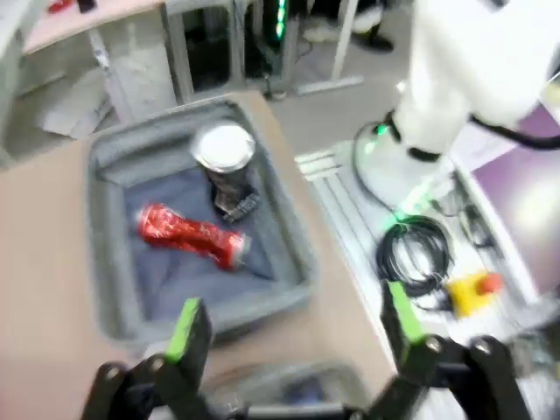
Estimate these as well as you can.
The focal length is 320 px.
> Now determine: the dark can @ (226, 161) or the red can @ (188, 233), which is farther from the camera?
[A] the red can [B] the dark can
A
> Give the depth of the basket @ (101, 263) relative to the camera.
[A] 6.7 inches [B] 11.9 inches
B
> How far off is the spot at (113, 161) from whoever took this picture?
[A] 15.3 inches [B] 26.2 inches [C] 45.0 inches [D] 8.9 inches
A
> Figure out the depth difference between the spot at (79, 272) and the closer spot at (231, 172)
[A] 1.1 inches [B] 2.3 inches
B
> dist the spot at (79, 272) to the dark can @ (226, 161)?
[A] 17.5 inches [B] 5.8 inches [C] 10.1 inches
C
